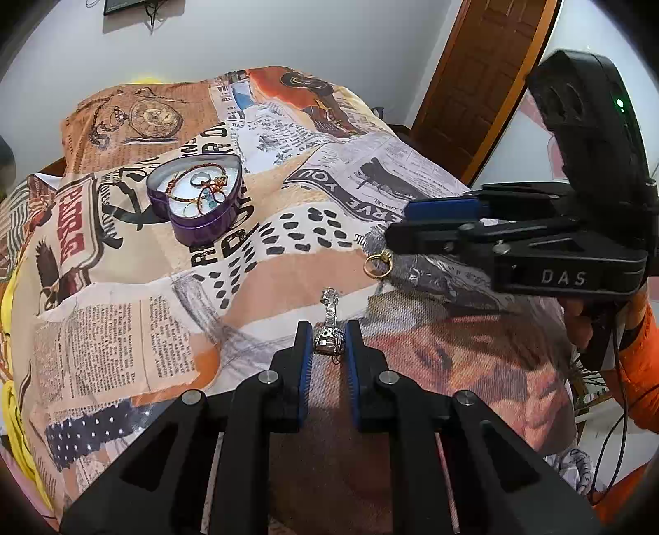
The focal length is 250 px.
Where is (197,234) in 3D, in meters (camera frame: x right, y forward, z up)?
(-0.112, 0.192, 0.026)

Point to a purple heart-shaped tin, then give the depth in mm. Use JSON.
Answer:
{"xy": [198, 198], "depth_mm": 198}

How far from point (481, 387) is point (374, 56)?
1948 millimetres

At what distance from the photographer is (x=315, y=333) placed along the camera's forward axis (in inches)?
5.01

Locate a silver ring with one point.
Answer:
(330,329)

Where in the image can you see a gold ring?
[377,264]

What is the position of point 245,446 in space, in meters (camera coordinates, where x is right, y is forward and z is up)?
(-0.021, 0.048, -0.045)

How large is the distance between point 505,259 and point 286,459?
0.12 meters

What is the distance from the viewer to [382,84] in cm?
154.9

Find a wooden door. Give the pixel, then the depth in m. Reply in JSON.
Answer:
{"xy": [474, 82], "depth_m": 1.281}

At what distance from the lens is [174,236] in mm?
199

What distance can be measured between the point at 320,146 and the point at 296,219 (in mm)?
139

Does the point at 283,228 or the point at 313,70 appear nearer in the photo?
the point at 283,228

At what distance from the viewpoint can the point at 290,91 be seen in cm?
54.8

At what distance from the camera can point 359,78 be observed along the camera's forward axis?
142.8cm

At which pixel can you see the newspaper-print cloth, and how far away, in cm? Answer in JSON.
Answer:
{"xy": [288, 173], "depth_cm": 24.8}

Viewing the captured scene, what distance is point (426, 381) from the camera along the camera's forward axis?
109mm

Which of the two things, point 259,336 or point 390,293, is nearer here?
point 259,336

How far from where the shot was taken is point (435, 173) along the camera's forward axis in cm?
35.4

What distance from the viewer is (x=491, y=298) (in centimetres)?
14.5

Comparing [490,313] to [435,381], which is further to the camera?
[490,313]

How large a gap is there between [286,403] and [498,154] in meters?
1.35
